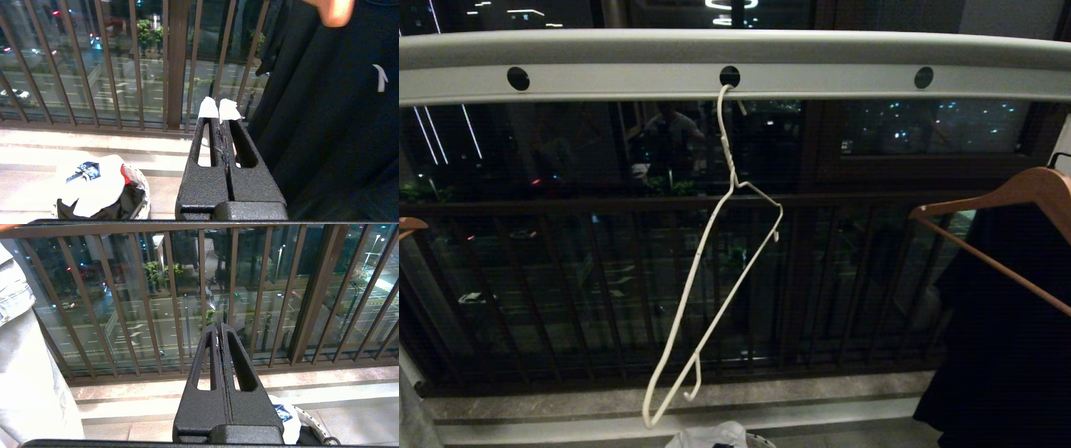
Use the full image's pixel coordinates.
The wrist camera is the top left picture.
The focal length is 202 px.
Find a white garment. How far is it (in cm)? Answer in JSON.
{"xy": [93, 184], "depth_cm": 76.5}
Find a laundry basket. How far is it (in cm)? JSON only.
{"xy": [142, 193], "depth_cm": 79.9}
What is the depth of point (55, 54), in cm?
92.6
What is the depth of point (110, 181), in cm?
77.8
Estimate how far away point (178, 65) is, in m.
0.925
